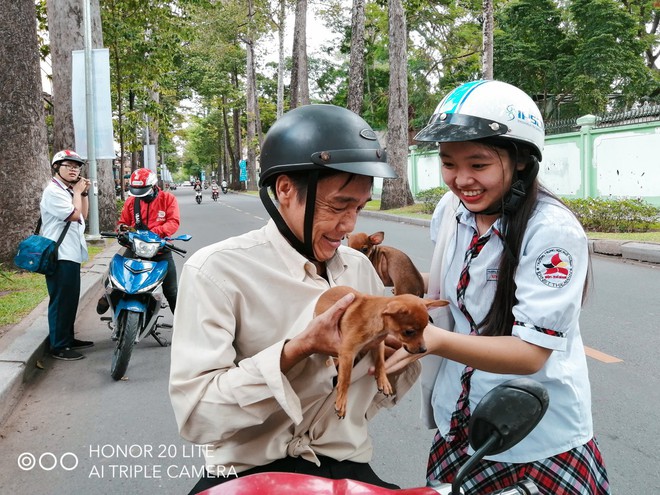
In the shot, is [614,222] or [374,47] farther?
[374,47]

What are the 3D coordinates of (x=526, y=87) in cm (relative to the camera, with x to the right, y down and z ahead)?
(1013, -825, 2933)

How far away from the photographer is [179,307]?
1539mm

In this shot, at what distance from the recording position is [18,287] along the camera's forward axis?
26.3 feet

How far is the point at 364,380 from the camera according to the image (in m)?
1.72

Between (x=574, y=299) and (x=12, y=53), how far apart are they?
999cm

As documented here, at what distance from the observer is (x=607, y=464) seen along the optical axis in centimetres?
311

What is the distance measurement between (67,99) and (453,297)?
12.7 m

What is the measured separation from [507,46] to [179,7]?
16649 mm

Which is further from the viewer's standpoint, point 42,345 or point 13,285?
point 13,285

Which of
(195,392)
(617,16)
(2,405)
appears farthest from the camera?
(617,16)

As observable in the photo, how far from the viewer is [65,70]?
1223 centimetres

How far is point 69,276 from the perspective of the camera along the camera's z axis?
536cm

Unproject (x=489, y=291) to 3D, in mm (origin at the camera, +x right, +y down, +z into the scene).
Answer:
(480, 132, 1710)

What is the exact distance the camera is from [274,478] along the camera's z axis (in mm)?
1245

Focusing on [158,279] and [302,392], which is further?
[158,279]

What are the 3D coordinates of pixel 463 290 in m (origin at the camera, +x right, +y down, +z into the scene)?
(0.42, 0.14, 1.79)

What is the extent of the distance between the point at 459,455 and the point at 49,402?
3536 millimetres

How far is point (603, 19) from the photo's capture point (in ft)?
82.3

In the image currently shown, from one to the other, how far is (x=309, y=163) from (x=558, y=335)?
2.70 feet

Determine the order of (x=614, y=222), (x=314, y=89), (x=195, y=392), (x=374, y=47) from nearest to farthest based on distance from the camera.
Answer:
(x=195, y=392) → (x=614, y=222) → (x=374, y=47) → (x=314, y=89)

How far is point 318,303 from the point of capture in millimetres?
1557

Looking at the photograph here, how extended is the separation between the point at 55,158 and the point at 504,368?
5.26 m
